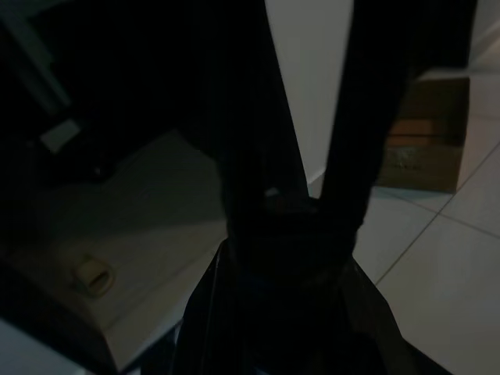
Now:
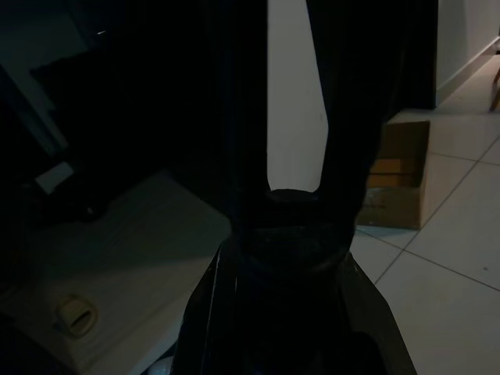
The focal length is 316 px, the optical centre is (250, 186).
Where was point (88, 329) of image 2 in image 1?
[106, 289]
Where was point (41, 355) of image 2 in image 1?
[61, 313]
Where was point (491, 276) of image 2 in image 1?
out of view
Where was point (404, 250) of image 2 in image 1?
[438, 214]
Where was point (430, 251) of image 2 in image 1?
[468, 215]
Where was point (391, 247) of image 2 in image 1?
[423, 210]
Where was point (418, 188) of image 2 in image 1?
[460, 148]
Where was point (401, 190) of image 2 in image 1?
[441, 149]
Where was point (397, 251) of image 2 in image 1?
[431, 215]
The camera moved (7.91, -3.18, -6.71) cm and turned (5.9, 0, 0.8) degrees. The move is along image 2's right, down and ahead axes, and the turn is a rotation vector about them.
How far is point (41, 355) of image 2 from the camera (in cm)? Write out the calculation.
Same point in image 1: (61, 313)
Lens distortion: small
Corrected for the turn = (61, 313) rotated by (-5.9, 0, -0.8) degrees = (54, 355)
Shift in x = 54 - 41 = 13 px
Pixels from centre = 54 - 250 = -196 px
Depth = (focal length · move right - pixels from centre · move ahead) / shift = (316 · 7.91 - (-196) · (-6.71)) / 13 = (2499.56 - 1315.16) / 13 = 1184.4 / 13 = 91.1 cm
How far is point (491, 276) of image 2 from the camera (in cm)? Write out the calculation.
Same point in image 1: out of view, so can't triangulate
Depth ≈ 85.9 cm
